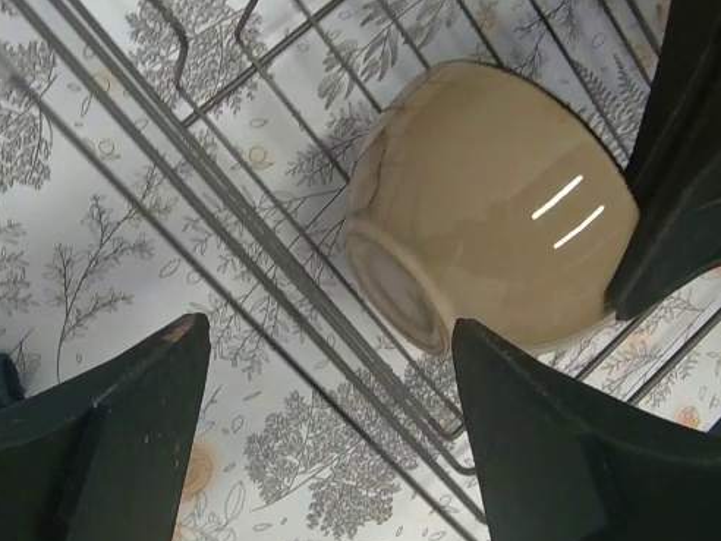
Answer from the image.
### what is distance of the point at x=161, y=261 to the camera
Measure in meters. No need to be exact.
0.25

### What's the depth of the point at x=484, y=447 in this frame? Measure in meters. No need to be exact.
0.12

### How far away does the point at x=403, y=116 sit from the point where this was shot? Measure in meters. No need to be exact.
0.18

